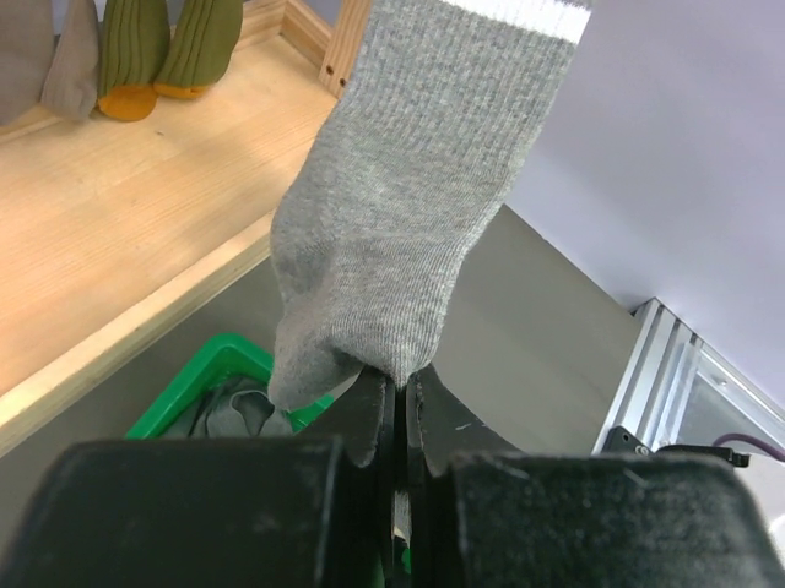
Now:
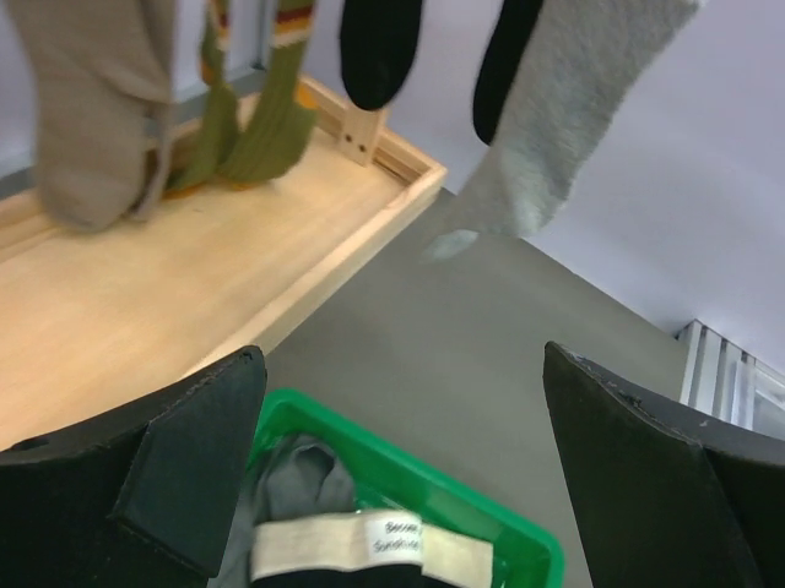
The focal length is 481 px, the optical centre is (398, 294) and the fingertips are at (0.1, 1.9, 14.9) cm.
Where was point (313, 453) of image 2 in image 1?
[254, 398]
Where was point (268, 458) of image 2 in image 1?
[209, 398]
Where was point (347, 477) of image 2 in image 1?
[286, 421]
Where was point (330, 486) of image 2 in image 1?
[270, 428]
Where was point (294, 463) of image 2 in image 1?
[234, 406]
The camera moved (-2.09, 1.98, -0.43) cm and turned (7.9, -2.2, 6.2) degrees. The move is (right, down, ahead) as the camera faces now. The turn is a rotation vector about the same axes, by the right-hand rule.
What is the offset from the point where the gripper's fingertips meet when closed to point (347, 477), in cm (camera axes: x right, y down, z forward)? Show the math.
In image 1: (286, 421)
Lens distortion: small
Corrected for the turn = (286, 421) rotated by (-7.9, 2.2, -6.2) degrees = (319, 505)
Shift in x = 319 − 347 = -28 px
Pixels from centre = 319 − 398 = -79 px
Depth = (focal length × move right − pixels from centre × move ahead) / shift = (481 × (-2.09) − (-79) × (-0.43)) / (-28) = (-1005.29 − 33.97) / (-28) = -1039.26 / (-28) = 37.1 cm
Right of the camera = (x − centre x) × depth / focal length = (347 − 398) × 37.1 / 481 = -3.9 cm
Down from the camera = (y − centre y) × depth / focal length = (477 − 294) × 37.1 / 481 = 14.1 cm
From the fingertips = (right, down, depth) − fingertips = (-3.9, 14.1, 37.1) − (0.1, 1.9, 14.9) = (-4.0, 12.2, 22.2) cm
Would the fingertips close on that exact spot? no
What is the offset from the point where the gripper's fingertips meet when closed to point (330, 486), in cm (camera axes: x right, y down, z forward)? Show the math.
In image 1: (270, 428)
Lens distortion: small
Corrected for the turn = (270, 428) rotated by (-7.9, 2.2, -6.2) degrees = (303, 514)
Shift in y = 514 − 486 = 28 px
Pixels from centre = 514 − 294 = 220 px
Depth = (focal length × move down − pixels from centre × move ahead) / shift = (481 × 1.98 − 220 × (-0.43)) / 28 = (952.38 − (-94.6)) / 28 = 1046.98 / 28 = 37.4 cm
Right of the camera ≈ -5.4 cm
Down from the camera ≈ 15.1 cm
From the fingertips = (right, down, depth) − fingertips = (-5.4, 15.1, 37.4) − (0.1, 1.9, 14.9) = (-5.5, 13.2, 22.5) cm
Would the fingertips close on that exact spot? no
